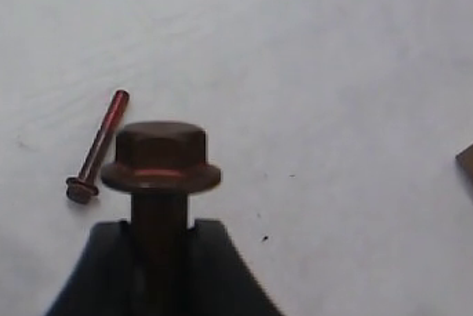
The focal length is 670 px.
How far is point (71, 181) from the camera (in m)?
0.39
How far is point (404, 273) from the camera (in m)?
0.39
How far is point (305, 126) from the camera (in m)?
0.42
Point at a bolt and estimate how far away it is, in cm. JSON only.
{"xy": [80, 188], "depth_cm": 38.9}
